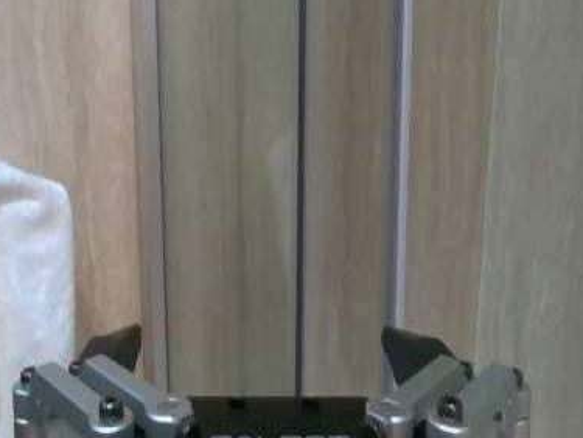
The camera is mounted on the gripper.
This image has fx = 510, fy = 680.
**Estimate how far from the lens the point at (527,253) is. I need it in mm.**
1182 millimeters.

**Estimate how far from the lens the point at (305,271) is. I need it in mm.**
476 millimeters.

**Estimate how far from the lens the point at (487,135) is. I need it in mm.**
1229 millimeters.

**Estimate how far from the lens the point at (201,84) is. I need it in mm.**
731 millimeters.

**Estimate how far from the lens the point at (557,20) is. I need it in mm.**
1078 millimeters.

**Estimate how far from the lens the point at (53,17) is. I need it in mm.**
657 millimeters.

